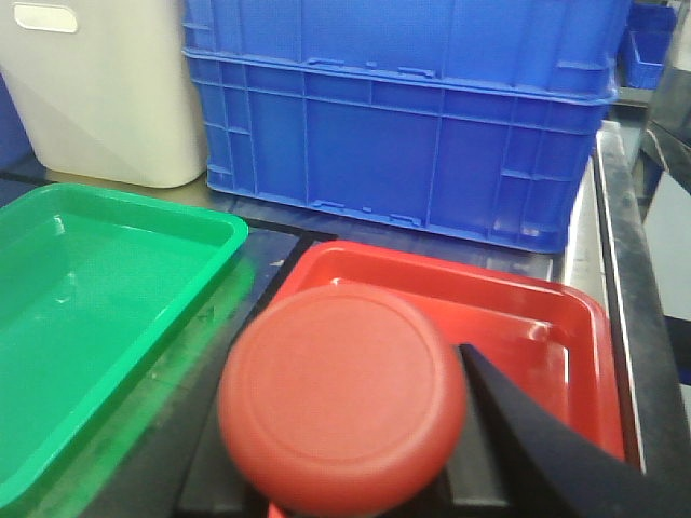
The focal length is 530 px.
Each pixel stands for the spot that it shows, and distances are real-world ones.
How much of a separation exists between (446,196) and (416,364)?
1.577ft

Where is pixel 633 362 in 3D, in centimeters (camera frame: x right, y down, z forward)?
(21.3, 8.9, 40.4)

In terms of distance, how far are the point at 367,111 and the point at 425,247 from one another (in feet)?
0.498

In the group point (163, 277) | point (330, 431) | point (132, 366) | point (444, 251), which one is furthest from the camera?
point (444, 251)

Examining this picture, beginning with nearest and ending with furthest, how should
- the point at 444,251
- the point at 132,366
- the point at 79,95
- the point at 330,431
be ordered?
the point at 330,431 < the point at 132,366 < the point at 444,251 < the point at 79,95

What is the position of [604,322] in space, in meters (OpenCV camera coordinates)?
(0.202, 0.063, 0.425)

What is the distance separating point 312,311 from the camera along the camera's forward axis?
0.308ft

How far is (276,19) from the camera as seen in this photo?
0.512 metres

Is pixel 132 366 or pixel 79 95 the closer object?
pixel 132 366

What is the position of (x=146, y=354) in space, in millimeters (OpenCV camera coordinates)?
(-150, 83, 400)

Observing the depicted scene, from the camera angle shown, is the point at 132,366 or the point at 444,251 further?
the point at 444,251

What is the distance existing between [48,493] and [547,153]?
1.538ft

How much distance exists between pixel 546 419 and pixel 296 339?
1.65 inches

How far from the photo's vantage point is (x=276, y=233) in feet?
1.908

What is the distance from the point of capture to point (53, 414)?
1.260 ft

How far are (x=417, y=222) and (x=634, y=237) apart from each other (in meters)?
0.216

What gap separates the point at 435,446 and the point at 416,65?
0.460 meters

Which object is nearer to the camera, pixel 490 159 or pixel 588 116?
pixel 588 116

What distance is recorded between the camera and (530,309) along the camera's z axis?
18.36 inches

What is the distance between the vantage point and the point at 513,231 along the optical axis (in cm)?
54.8

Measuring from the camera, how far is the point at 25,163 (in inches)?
27.67

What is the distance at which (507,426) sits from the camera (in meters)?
0.084

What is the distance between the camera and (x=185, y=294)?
1.476 ft
